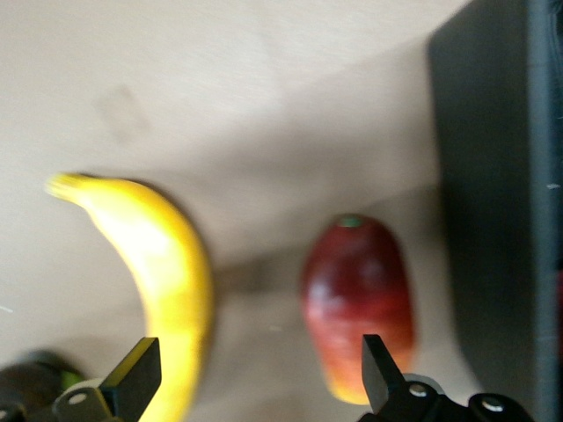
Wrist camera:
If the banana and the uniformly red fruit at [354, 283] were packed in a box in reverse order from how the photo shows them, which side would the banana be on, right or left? Right.
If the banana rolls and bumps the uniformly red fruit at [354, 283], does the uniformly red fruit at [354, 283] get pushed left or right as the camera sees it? Right.
